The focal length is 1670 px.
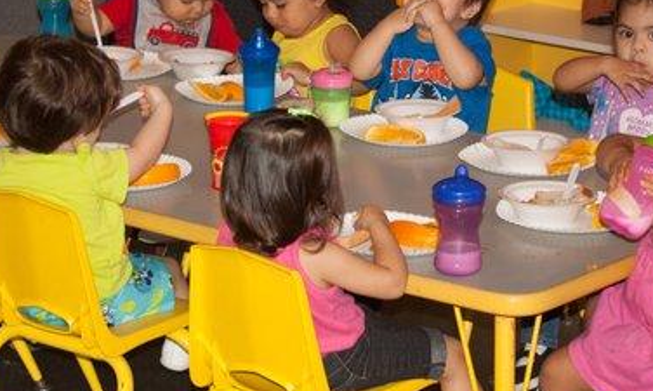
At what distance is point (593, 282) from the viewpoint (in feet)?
9.91

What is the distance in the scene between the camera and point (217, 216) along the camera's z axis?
335 cm

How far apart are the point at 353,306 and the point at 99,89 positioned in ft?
2.39

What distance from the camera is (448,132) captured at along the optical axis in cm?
380

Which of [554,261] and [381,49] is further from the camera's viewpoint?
[381,49]

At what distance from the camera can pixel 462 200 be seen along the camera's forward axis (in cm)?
299

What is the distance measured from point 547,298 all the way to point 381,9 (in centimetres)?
316

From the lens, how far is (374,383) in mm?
3184

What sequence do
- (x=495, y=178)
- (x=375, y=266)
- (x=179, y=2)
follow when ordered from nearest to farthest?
(x=375, y=266) → (x=495, y=178) → (x=179, y=2)

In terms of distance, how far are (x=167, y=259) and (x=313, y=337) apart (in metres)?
0.97

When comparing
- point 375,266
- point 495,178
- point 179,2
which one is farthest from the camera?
point 179,2

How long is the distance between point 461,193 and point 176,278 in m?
0.96

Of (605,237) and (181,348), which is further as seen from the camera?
(181,348)

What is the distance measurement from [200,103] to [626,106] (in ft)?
3.45

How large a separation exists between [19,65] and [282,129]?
731mm

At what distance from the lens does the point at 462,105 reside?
4.13m

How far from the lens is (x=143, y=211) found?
341 centimetres

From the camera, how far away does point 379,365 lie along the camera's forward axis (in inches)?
125

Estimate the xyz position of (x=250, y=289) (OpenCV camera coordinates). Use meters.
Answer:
(-0.14, 0.17, 3.01)

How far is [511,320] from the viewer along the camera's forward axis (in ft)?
9.89

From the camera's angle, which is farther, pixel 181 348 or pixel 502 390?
pixel 181 348

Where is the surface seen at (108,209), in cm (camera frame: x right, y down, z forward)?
(-45, 3, 345)

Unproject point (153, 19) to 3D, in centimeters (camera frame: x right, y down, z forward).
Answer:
(-52, -53, 506)
